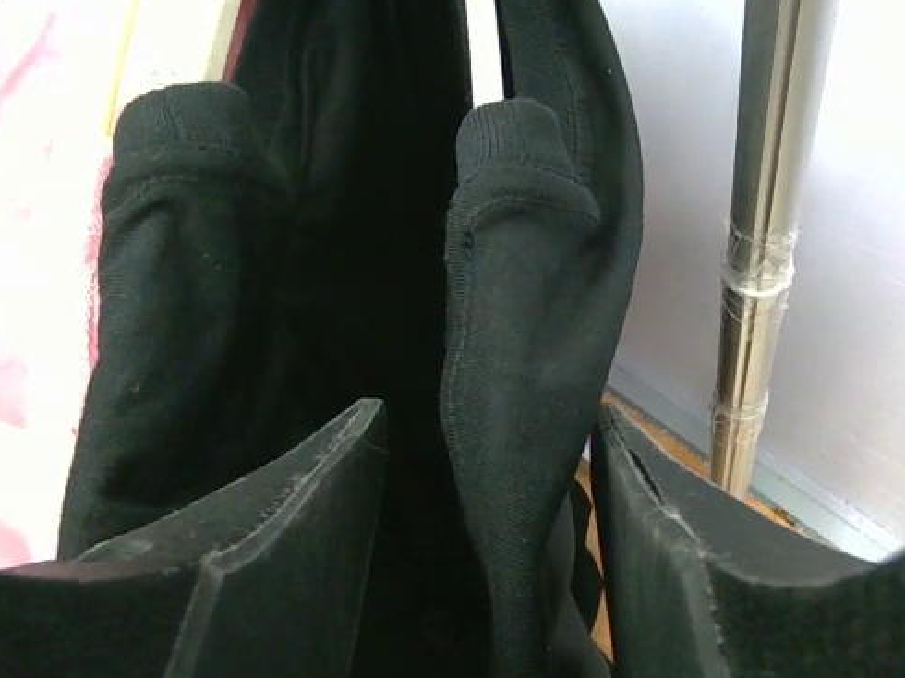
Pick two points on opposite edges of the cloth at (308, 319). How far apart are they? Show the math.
Real size ≈ 9.9 cm
Opposite edges: (103, 305), (615, 341)
Size in pixels = √((615 - 103)² + (341 - 305)²) = 513 px
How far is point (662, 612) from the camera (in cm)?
7.7
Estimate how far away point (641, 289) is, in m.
0.567
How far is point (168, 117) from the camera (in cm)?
15.3
